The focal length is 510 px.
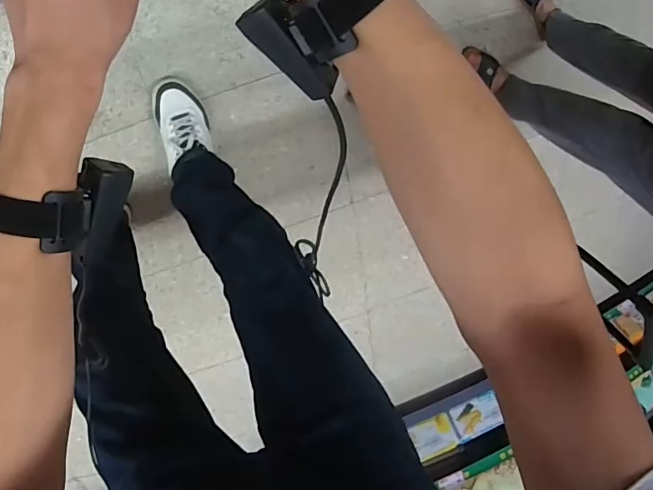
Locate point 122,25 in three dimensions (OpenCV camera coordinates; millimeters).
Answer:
(-113, -132, 266)

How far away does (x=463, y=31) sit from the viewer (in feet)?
3.878

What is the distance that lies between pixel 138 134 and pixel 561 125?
0.971m

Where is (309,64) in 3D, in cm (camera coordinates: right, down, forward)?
(-0.6, -10.9, 29.9)

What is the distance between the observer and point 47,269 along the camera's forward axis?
252 millimetres

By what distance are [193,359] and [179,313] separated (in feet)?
0.619

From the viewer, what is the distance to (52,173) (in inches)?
9.69

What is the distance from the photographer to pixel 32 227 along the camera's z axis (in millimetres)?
247

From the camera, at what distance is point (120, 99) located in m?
0.978

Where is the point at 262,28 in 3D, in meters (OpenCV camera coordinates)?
(-0.033, -0.133, 0.295)

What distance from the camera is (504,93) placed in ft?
3.906

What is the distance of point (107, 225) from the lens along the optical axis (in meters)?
0.309

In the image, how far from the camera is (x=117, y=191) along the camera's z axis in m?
0.306

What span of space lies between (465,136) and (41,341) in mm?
249

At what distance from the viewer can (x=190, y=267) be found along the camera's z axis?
128.0cm
